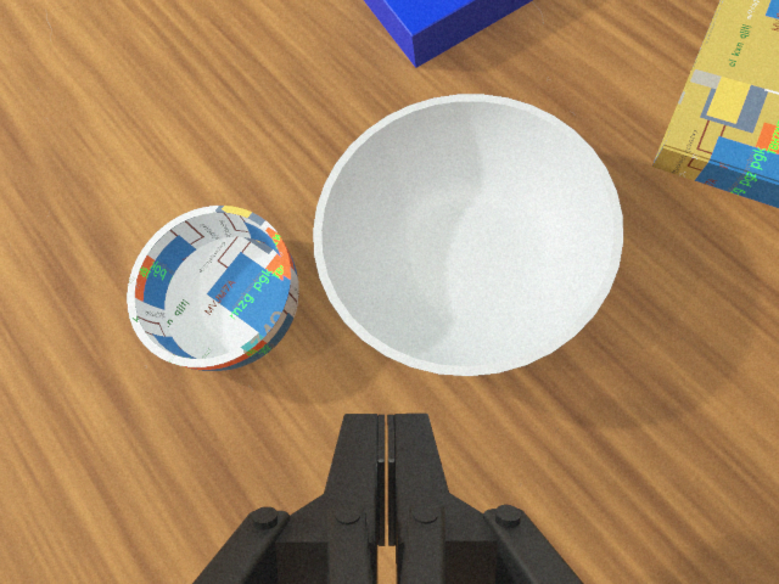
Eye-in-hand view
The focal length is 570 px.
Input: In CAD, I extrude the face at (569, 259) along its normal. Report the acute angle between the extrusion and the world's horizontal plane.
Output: around 45°
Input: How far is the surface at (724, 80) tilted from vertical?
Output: around 90°
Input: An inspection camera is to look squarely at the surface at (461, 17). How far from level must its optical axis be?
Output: around 0°
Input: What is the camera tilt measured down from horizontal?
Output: around 70°
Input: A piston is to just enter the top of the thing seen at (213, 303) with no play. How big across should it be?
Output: around 0.06 m
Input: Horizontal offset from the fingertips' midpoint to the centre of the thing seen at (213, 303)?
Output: around 0.09 m
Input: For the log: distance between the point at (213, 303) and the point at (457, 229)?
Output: around 0.10 m
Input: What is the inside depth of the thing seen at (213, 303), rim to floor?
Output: around 0.02 m
